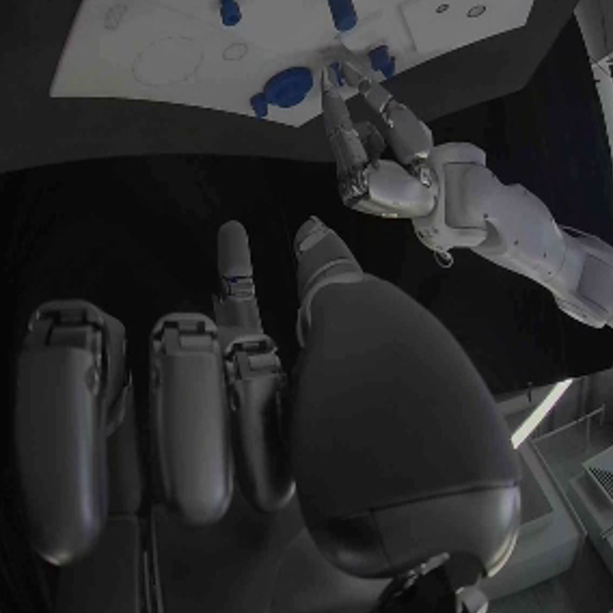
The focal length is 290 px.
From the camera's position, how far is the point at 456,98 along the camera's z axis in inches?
21.37

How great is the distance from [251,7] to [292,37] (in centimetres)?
7.2

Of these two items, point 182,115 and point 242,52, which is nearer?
point 242,52

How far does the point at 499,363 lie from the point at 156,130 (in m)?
1.571

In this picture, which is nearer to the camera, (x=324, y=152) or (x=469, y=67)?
(x=469, y=67)

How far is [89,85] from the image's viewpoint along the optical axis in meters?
0.170

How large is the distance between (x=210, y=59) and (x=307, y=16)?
9.3cm

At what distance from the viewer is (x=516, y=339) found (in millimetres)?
1213

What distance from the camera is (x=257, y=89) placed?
1.001 feet

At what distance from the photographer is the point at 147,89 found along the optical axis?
0.719 feet

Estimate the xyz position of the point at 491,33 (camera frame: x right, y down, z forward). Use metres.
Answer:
(0.249, -0.289, 0.274)

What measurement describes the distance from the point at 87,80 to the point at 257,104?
0.660ft

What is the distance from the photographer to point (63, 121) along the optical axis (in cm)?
19.3

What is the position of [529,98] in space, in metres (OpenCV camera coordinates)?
(0.986, -0.723, 0.924)

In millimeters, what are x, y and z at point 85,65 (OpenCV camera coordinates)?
(-166, -145, 149)

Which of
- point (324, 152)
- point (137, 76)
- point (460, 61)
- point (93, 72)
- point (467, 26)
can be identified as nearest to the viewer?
point (93, 72)

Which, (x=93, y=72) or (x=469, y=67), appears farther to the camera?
(x=469, y=67)

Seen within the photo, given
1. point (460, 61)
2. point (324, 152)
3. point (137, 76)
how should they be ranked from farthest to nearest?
point (324, 152), point (460, 61), point (137, 76)

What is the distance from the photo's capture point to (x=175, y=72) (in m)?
0.216

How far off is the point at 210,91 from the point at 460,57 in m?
0.367

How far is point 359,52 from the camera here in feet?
0.915

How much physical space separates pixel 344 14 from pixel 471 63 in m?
0.374

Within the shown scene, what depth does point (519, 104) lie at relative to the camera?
0.951m
